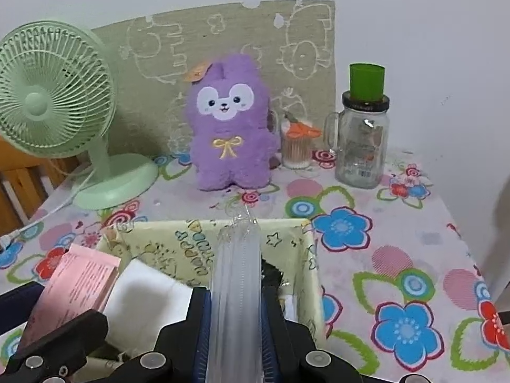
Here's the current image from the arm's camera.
Input: To set a cup at the far right of the pair in the image, next to which object should it go, the purple plush toy or the pink packet at pixel [82, 281]?
Output: the purple plush toy
Input: Shove the purple plush toy toward the pink packet at pixel [82, 281]: does it go right or left in this picture?
Output: left
Input: If the purple plush toy and the pink packet at pixel [82, 281] were lined up directly in front of the lens without changing how far each is from it, which would stay fully visible, the purple plush toy or the pink packet at pixel [82, 281]?
Output: the pink packet
